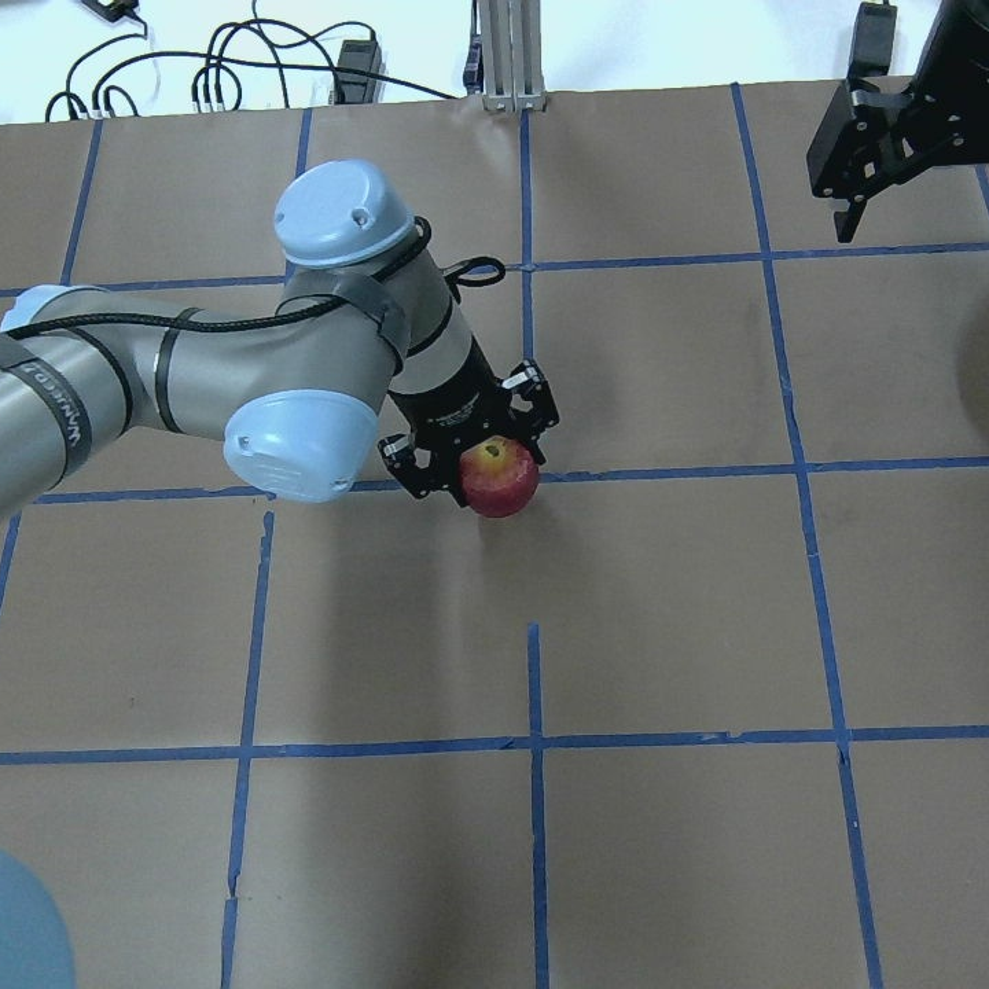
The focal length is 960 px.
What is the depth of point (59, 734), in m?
0.807
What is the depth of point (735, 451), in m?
0.885
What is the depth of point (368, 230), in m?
0.544
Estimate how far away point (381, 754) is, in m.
0.787
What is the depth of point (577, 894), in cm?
73.6
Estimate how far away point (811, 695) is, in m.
0.790
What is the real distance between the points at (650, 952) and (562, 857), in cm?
9.2
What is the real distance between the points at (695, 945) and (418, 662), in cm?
30.8
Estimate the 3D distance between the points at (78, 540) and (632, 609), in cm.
50.8
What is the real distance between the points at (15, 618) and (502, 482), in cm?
45.6
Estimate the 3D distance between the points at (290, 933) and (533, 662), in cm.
28.1
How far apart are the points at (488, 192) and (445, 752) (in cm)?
58.7
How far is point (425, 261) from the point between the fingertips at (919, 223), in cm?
29.5
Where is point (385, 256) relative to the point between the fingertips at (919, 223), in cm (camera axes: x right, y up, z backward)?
-31.4, -2.2, 1.0
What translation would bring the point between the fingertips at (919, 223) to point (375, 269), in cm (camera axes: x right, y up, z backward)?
-31.9, -3.1, 1.4
